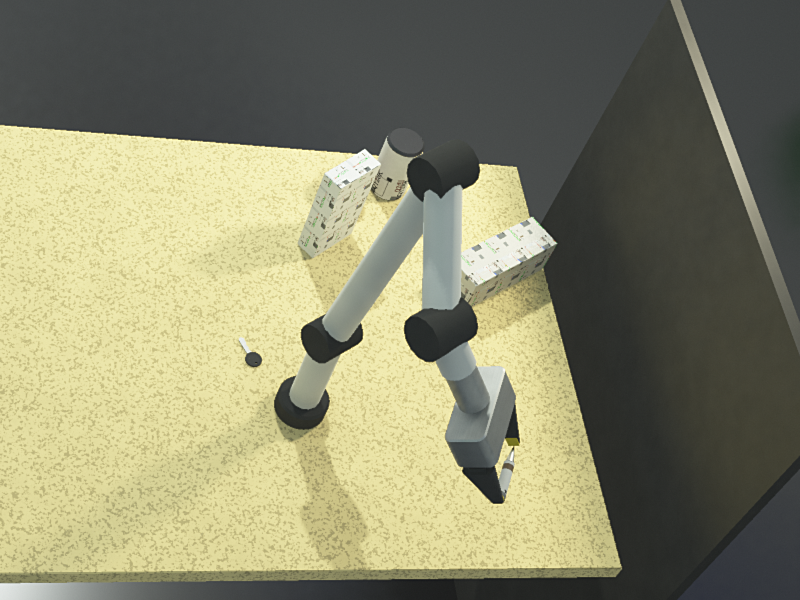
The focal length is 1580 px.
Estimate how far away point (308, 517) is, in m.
2.310
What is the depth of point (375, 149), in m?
4.106
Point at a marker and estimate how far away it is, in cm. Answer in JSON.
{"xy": [507, 472], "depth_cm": 209.3}
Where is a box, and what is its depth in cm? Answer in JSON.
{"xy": [338, 203], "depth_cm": 251.3}
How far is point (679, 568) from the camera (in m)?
2.482
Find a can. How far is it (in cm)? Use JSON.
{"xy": [396, 163], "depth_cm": 266.1}
